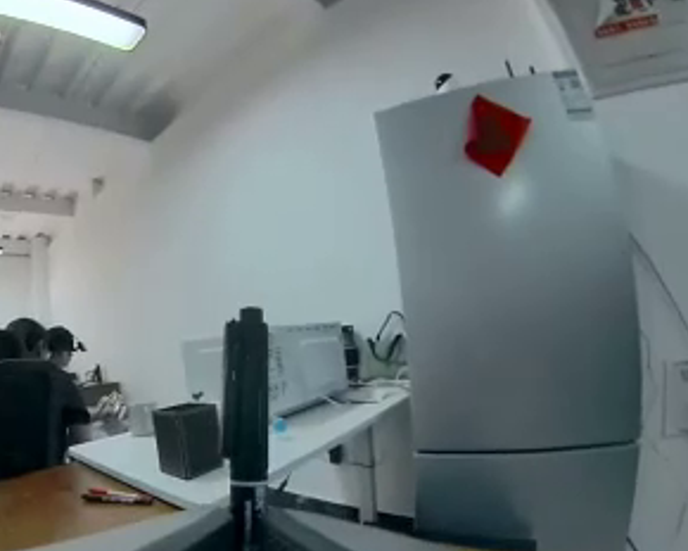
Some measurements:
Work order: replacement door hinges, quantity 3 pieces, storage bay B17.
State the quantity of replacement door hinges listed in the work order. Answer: The work order lists 3 pieces.
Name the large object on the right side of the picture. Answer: A silver-grey refrigerator
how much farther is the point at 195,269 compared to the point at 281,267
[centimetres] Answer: 35
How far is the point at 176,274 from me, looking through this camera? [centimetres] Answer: 233
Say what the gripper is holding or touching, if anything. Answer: The gripper appears to be holding an upright black marker.
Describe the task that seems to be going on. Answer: Moving a black marker, perhaps to a pen holder
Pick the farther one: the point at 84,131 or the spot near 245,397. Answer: point at 84,131
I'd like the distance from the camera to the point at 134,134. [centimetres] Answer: 246
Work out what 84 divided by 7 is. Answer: 84 divided by 7 is 12.
